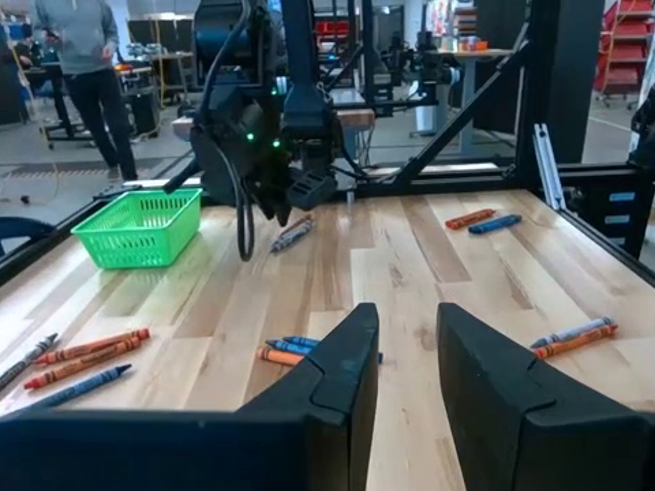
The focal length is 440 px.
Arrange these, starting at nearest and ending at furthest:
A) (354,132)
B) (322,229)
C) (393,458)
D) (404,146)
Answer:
(393,458)
(322,229)
(354,132)
(404,146)

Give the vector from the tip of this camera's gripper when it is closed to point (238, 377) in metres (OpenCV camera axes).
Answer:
(-0.093, 0.087, 0.260)

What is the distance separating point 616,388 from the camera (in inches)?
12.22

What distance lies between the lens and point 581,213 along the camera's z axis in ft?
2.451

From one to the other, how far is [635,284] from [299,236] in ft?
1.355

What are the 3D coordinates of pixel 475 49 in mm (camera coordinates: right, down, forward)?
(1218, -1609, 3522)

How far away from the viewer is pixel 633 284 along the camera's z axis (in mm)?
439

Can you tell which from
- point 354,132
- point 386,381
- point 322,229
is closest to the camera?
point 386,381

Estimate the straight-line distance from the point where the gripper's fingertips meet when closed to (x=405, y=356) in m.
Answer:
0.276

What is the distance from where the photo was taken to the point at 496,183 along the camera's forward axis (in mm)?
746

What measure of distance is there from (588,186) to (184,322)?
27.00 inches

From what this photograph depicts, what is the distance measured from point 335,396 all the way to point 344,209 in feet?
2.168

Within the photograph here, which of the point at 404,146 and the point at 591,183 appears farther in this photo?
the point at 404,146

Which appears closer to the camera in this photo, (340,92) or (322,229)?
(322,229)

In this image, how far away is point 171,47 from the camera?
15.537ft

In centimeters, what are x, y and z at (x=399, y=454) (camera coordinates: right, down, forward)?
(4.7, 13.5, 28.1)

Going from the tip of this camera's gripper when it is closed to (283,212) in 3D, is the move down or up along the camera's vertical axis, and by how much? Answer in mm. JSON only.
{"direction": "up", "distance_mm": 64}

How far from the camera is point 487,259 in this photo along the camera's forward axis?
518 millimetres

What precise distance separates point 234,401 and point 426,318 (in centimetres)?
18.9

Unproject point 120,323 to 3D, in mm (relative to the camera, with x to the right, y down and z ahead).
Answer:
(-202, 78, 456)

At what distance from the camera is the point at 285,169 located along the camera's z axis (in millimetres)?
548

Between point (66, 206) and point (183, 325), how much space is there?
10.902ft

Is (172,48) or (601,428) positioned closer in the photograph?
(601,428)

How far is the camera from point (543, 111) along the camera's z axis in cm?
69.0

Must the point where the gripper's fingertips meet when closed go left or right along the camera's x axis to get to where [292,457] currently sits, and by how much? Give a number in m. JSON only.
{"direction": "left", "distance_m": 0.024}

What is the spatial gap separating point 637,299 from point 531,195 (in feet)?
1.077

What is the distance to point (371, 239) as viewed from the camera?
1.968ft
